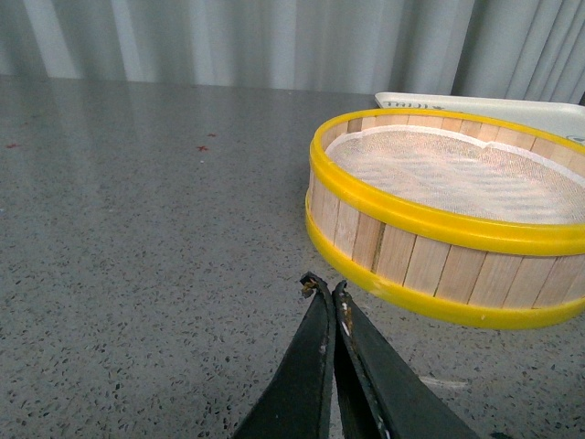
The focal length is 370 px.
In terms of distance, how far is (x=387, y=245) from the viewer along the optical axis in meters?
0.204

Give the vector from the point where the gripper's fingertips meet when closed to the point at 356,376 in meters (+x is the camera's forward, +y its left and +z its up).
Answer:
(-0.029, -0.004, -0.009)

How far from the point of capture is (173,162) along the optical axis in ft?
1.254

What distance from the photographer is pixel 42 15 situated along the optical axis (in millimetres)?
636

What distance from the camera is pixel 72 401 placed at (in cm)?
15.7

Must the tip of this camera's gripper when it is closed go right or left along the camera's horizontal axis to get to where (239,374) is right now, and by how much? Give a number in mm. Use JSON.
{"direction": "left", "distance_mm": 34}

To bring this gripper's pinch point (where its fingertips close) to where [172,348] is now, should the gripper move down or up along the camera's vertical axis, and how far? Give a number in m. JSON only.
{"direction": "down", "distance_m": 0.041}

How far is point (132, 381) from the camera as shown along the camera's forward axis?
0.546ft

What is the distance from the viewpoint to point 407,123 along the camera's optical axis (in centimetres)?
35.6

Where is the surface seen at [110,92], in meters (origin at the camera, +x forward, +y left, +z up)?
(0.629, 0.316, 0.230)

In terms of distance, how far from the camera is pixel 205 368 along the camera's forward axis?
6.86 inches

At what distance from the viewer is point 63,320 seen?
19.5 centimetres

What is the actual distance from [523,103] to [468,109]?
115 mm

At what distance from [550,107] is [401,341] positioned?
2.238ft

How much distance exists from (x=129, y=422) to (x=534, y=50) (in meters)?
0.810

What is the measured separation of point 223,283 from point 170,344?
52 millimetres

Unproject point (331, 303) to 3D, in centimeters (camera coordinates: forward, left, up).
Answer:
(9.0, -1.0, -1.9)

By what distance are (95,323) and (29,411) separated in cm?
4.9

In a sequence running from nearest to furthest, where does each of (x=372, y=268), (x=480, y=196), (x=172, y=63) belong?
(x=372, y=268) < (x=480, y=196) < (x=172, y=63)

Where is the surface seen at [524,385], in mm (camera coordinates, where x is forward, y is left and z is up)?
(176, -113, -78)

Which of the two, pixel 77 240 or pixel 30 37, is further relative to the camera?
pixel 30 37

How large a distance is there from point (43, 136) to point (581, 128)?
76.5 cm

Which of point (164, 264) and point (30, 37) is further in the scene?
point (30, 37)

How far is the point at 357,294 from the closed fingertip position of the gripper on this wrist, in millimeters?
128

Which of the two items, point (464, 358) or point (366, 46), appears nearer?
point (464, 358)

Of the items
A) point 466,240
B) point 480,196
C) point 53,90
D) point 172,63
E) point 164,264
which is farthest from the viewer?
point 172,63

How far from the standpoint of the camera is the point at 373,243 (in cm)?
21.0
